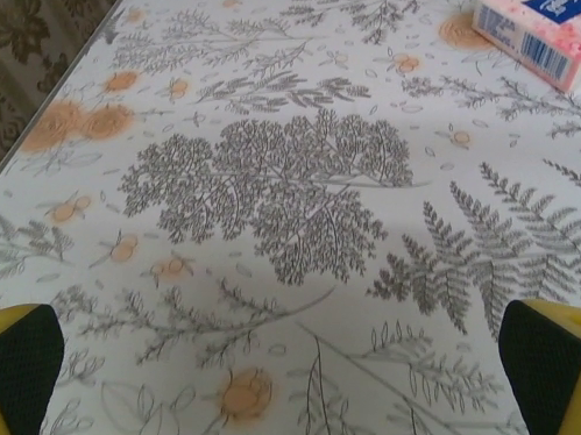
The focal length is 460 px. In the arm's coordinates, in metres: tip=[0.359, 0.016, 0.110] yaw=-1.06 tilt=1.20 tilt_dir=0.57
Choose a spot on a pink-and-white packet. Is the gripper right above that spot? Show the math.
Pink-and-white packet: pixel (554, 25)
Going straight down, the gripper lands at: (314, 428)
Error right in the image ≈ 0.143 m
Error up in the image ≈ 0.178 m
Image right, in the arm's axes = (cos(yaw), sin(yaw)) = (cos(-1.06), sin(-1.06)) = (0.489, -0.872)
Image up, in the arm's axes = (-sin(yaw), cos(yaw)) = (0.872, 0.489)
Move = error right × image right + error up × image up = 0.143 × (0.489, -0.872) + 0.178 × (0.872, 0.489) = (0.225, -0.038) m
Target = tip + move = (0.359, 0.016) + (0.225, -0.038) = (0.584, -0.022) m
Length of the move = √(0.225² + (-0.038)²) = 0.228 m
Lined up (within 0.02 m)? 0.228 ≥ 0.02, so no
